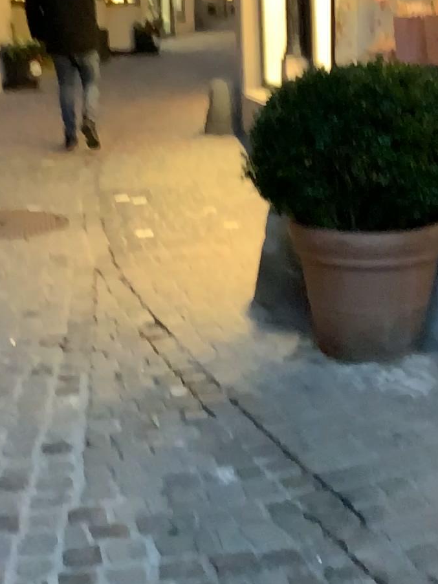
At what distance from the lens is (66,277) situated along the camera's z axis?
467 cm

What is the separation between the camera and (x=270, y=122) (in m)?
3.29

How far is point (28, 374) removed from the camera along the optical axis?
352 centimetres

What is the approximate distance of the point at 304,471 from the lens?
2.81 meters

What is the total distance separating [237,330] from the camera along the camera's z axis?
3925mm

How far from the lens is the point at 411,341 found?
3.63 m

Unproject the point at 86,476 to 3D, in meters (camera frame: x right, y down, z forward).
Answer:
(-0.35, 0.49, 2.78)

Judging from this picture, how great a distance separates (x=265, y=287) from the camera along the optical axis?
168 inches

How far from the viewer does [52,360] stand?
3654 millimetres

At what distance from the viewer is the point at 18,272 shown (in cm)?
476
